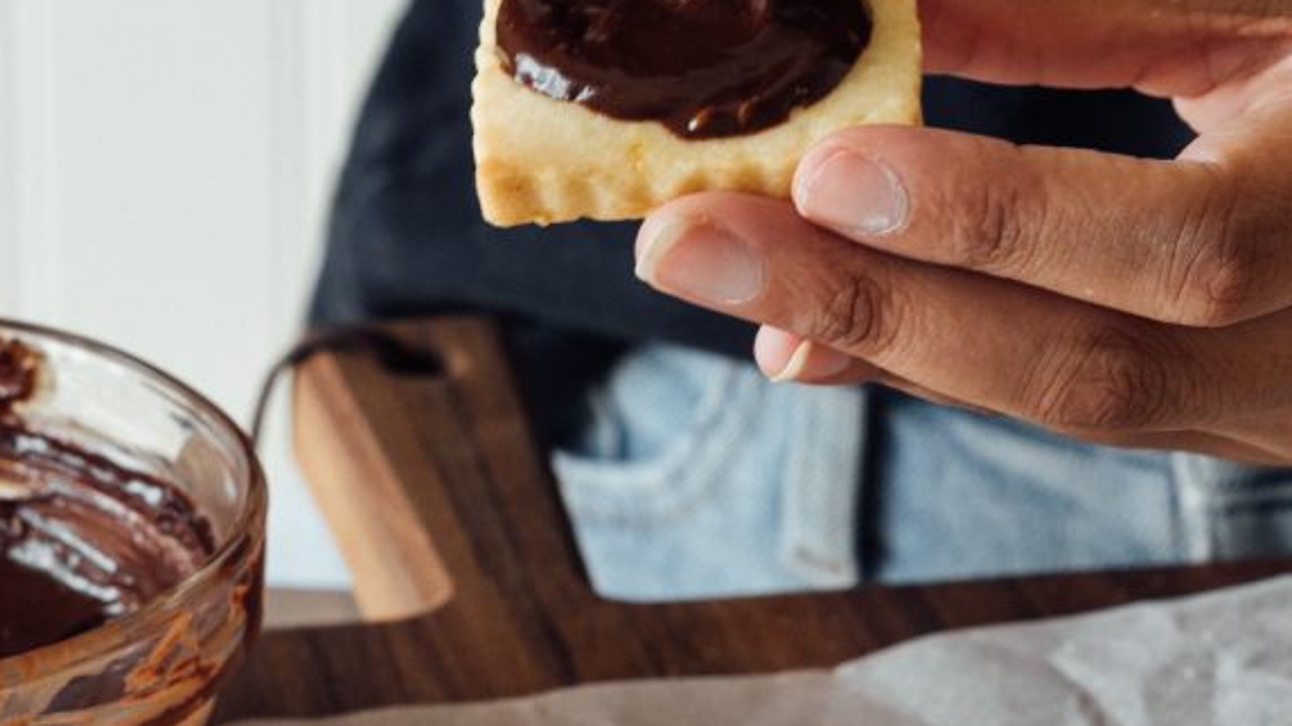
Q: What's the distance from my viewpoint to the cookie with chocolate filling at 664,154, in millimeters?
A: 473 millimeters
